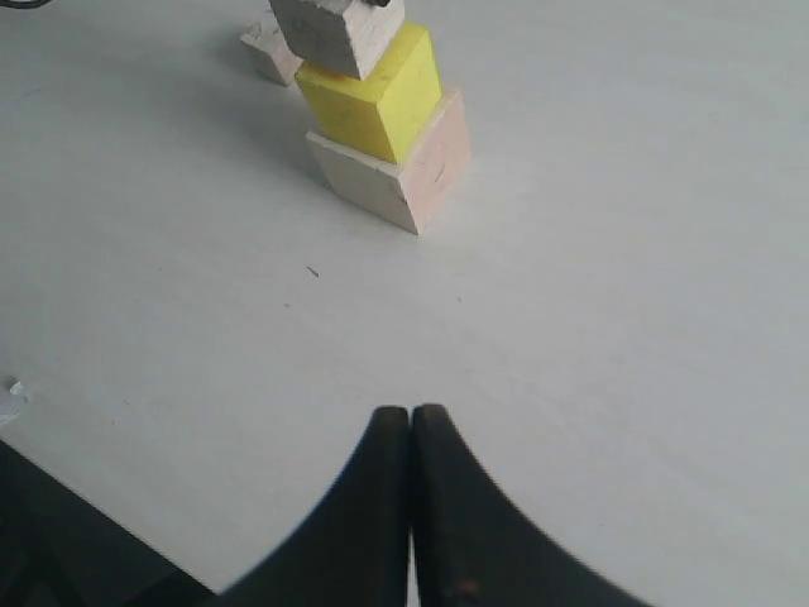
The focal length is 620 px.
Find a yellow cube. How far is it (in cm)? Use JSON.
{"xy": [374, 114], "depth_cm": 36.1}
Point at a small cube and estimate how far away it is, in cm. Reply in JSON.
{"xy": [400, 192], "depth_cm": 41.7}
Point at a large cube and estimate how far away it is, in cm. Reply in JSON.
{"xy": [344, 37], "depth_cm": 31.8}
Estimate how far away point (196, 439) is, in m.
0.438
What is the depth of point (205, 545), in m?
0.407
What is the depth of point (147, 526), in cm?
41.9
